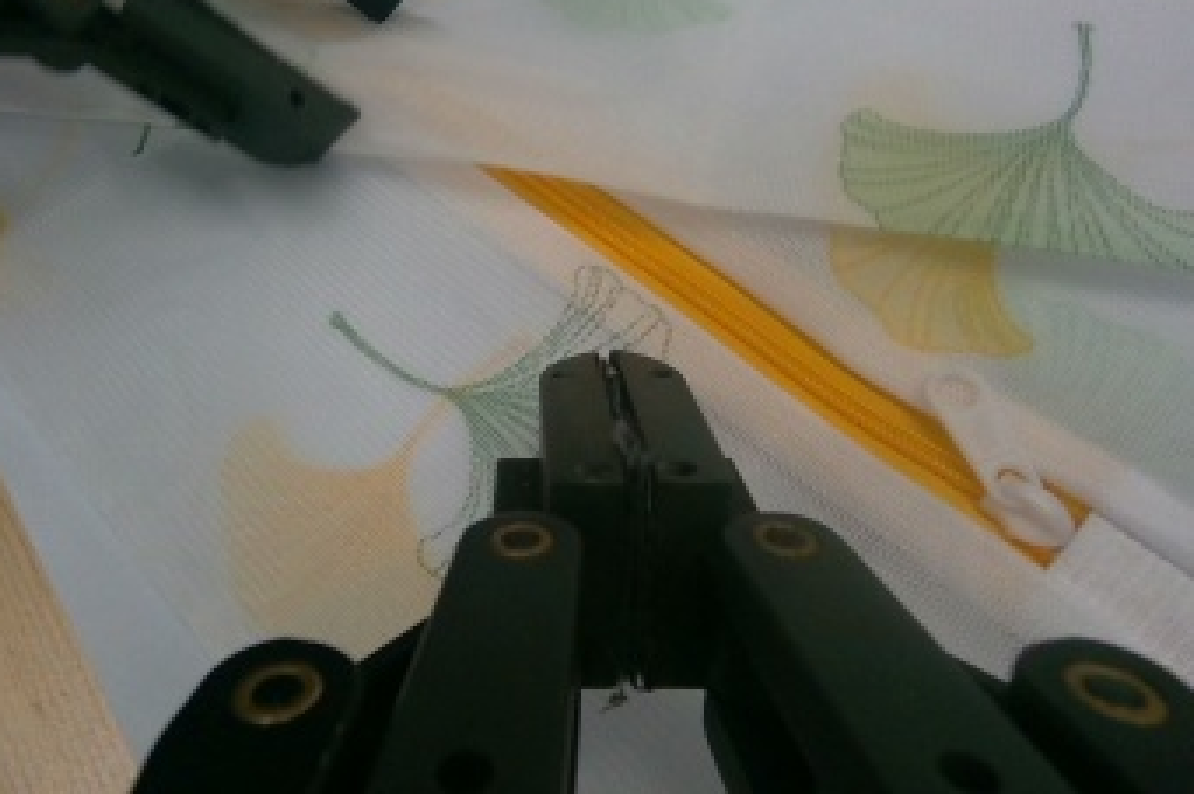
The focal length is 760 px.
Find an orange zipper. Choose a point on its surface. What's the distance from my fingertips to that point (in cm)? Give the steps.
Where the fingertips would meet: pixel (601, 418), depth ≈ 11.2 cm
Orange zipper: pixel (747, 330), depth ≈ 12.4 cm
Forward = object depth − fingertip depth = 12.4 − 11.2 = 1.2 cm
Right of the fingertips ≈ 2.5 cm
Down from the fingertips ≈ -1.4 cm
Straight-line distance = √(forward² + right² + down²) = √(1.2² + 2.5² + (-1.4)²) = 3.1 cm
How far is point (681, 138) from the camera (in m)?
0.14
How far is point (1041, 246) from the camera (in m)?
0.12
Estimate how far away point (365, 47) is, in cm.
16.6
